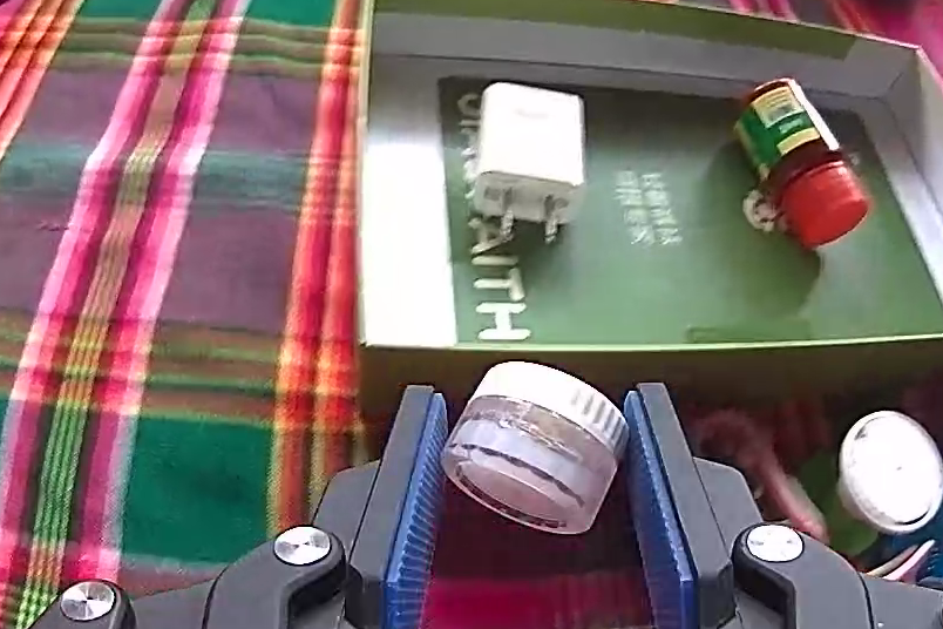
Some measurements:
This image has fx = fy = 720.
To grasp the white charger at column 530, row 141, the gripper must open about 3 cm.
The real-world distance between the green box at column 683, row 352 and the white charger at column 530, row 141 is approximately 9 cm.
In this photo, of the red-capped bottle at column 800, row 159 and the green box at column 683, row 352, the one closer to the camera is the green box.
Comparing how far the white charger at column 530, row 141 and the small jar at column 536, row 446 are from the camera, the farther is the white charger.
